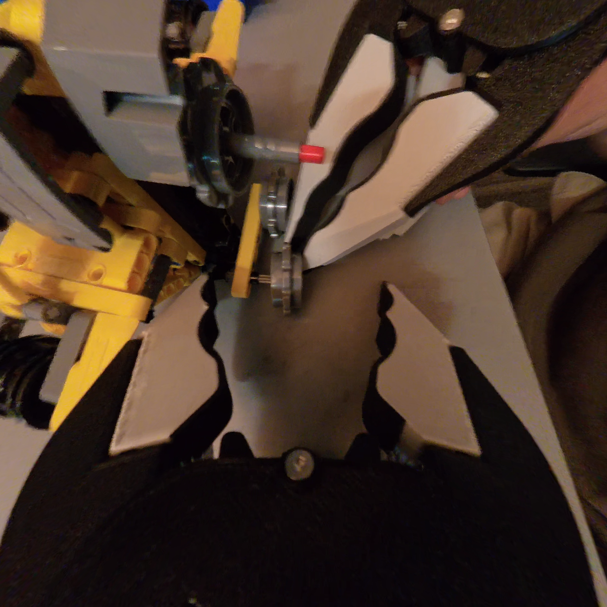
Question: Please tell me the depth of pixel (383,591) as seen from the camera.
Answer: About 3.8 cm.

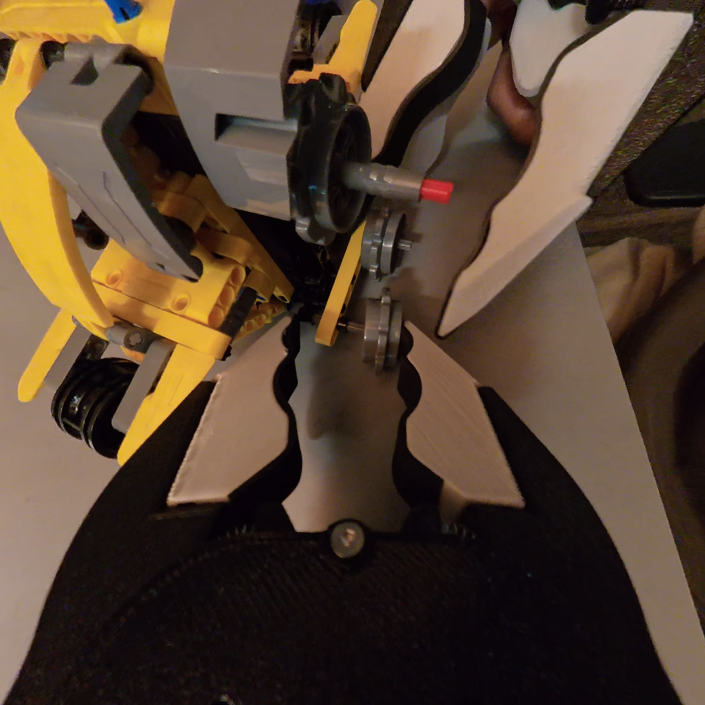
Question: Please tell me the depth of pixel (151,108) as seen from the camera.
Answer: About 6.9 cm.

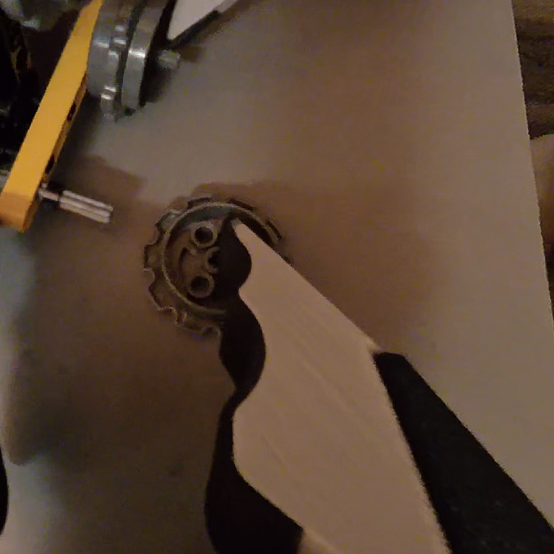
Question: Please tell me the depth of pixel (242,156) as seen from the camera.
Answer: About 17.4 cm.

